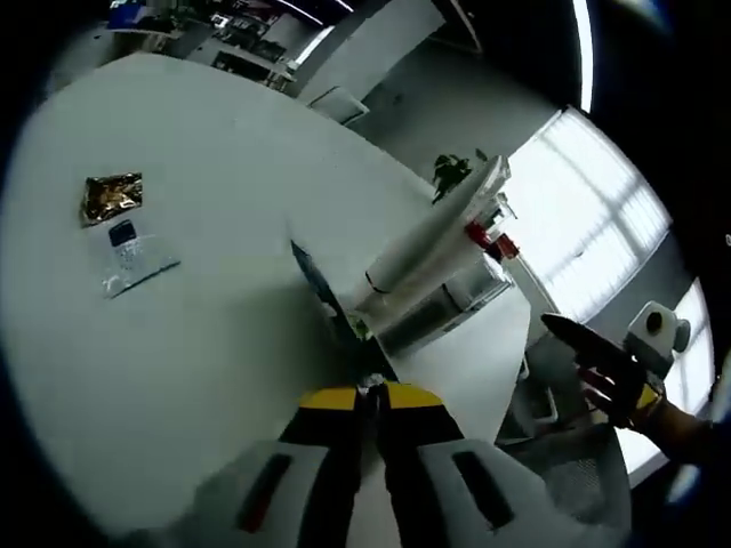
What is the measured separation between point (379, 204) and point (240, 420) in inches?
18.09

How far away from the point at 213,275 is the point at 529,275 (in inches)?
97.55

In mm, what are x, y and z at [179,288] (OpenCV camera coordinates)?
(-126, 10, 122)

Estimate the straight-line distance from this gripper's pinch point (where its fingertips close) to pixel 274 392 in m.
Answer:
0.060

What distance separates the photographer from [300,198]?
11.69 inches

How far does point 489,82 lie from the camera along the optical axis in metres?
2.020

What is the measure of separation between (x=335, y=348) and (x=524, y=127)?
115.14 inches

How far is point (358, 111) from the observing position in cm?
116.6

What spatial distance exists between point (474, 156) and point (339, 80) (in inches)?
68.91

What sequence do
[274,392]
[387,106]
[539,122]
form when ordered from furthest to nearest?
[387,106], [539,122], [274,392]

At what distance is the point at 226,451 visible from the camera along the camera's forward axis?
8.2cm

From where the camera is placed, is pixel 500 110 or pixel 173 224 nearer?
pixel 173 224

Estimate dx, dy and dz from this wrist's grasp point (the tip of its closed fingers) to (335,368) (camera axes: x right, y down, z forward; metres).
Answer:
(-0.024, 0.020, 0.045)

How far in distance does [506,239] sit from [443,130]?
5.714 feet

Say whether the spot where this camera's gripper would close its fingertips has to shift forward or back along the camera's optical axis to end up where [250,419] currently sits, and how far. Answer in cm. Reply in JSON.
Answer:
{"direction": "back", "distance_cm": 1.9}

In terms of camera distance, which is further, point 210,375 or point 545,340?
point 545,340

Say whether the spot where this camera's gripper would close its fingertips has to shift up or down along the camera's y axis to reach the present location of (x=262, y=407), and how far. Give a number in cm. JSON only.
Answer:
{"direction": "down", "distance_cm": 2.7}

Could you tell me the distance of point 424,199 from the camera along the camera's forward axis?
93.7cm

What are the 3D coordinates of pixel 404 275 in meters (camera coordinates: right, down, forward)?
(0.029, 0.002, 0.206)

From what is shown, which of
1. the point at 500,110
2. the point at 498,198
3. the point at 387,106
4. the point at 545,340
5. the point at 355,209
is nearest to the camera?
the point at 498,198

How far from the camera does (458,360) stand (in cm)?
29.5

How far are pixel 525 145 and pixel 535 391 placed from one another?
2356mm

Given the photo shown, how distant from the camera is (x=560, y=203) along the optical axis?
1.776 metres

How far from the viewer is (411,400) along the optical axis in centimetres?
9.3

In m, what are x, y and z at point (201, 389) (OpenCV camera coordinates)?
(-0.093, 0.064, 0.096)

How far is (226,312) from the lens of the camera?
0.138m
